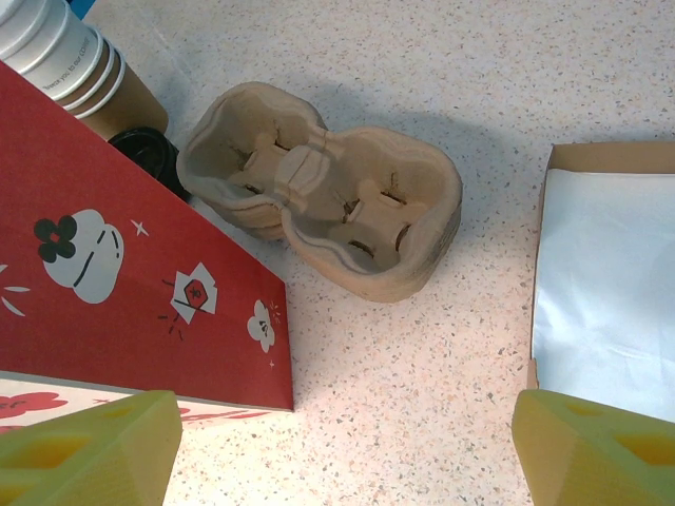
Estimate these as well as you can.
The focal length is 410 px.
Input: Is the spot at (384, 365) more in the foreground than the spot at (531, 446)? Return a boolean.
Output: false
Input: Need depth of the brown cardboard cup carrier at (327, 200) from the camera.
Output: 29 cm
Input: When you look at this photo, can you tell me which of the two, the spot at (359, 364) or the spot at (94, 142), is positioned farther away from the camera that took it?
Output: the spot at (359, 364)
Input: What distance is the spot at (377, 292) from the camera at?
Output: 26 cm
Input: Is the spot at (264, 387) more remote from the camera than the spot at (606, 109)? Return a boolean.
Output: false
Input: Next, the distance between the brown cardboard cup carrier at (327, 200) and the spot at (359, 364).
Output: 13 cm
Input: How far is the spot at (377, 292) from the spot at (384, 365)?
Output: 8 cm
